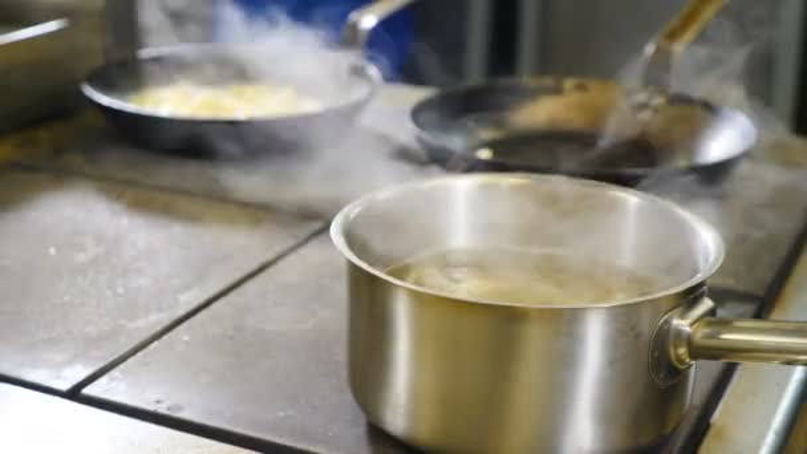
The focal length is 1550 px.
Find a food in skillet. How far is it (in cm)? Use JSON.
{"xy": [224, 101], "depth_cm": 126.9}
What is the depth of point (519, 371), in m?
0.768
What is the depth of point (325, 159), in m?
1.233
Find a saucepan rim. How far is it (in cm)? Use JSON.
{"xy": [636, 194], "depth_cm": 89.1}
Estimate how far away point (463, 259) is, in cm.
89.3
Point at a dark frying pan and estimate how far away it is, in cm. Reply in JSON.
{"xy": [578, 130], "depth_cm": 126.8}
